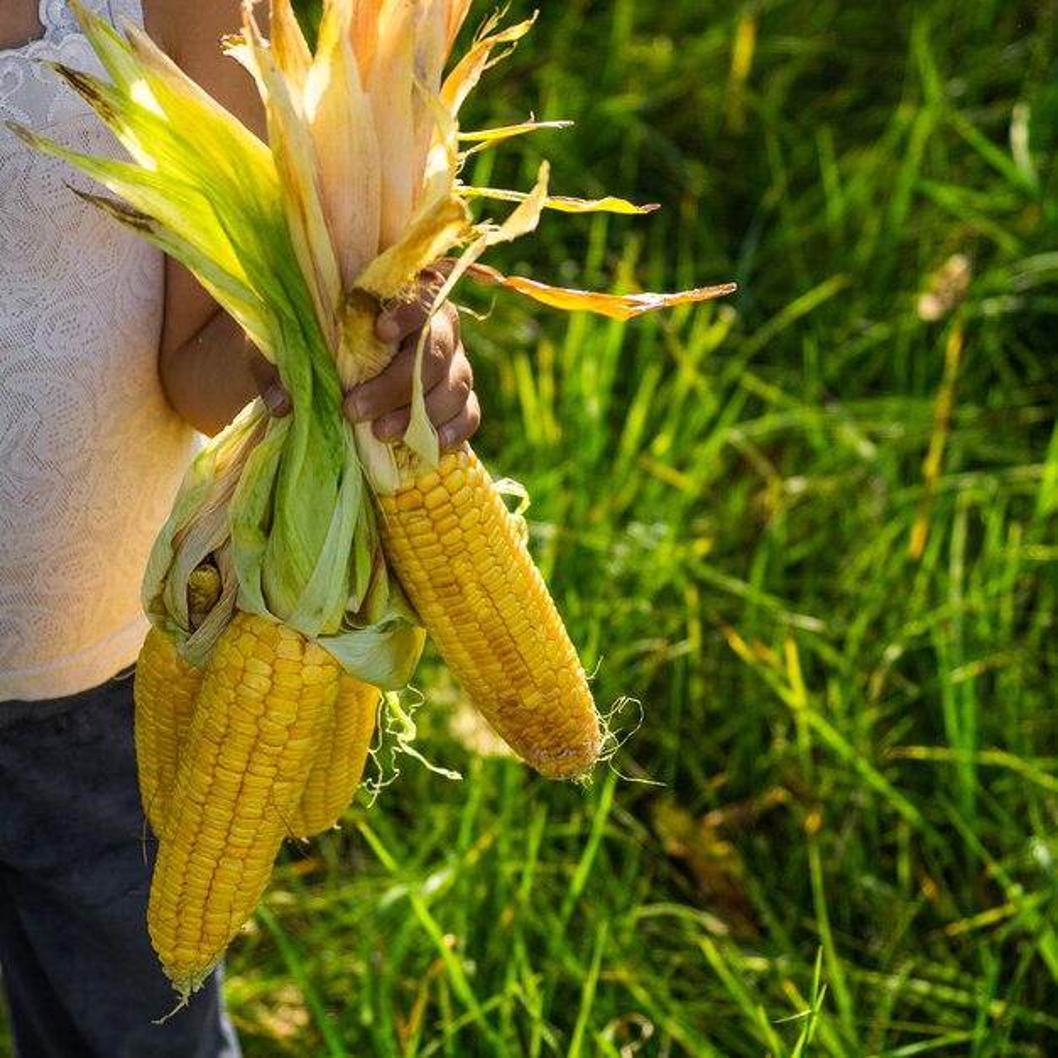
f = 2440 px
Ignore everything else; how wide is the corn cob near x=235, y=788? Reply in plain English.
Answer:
The true width of the corn cob near x=235, y=788 is 5.4 centimetres.
